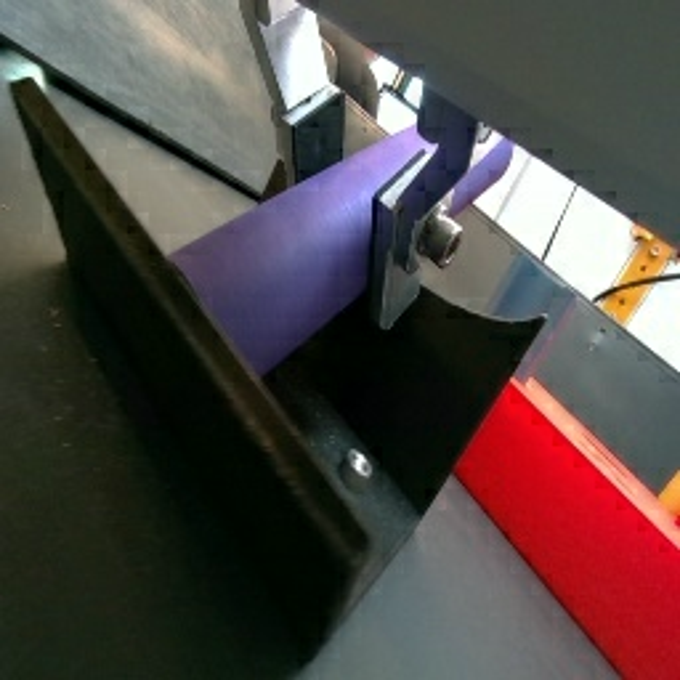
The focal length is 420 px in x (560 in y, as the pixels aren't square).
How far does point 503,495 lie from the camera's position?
0.217 metres

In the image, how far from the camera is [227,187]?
0.384 metres

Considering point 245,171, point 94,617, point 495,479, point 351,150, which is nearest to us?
point 94,617

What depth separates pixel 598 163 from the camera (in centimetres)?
5.7

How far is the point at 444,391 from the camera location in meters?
0.148

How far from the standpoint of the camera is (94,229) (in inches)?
3.62

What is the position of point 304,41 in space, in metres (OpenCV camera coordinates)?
(-0.009, -0.068, 0.126)

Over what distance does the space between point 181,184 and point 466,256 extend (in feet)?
1.336

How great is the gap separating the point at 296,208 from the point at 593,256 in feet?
7.406

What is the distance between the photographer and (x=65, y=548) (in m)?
0.071

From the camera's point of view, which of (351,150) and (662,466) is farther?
(351,150)

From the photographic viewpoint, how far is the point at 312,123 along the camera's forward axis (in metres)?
0.132

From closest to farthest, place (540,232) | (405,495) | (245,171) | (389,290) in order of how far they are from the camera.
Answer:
(389,290) → (405,495) → (245,171) → (540,232)

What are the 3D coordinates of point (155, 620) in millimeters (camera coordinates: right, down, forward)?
(-31, 37, 72)

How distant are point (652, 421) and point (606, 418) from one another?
44 mm

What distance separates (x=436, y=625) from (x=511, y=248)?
0.505m

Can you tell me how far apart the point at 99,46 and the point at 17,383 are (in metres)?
0.266

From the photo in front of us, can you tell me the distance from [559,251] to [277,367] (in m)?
2.235

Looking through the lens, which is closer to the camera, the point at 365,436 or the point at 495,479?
the point at 365,436

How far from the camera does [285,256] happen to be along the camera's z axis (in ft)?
0.354

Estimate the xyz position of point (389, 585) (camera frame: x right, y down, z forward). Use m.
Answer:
(0.017, 0.055, 0.124)

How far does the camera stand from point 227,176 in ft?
1.282

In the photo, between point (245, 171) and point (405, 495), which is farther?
point (245, 171)
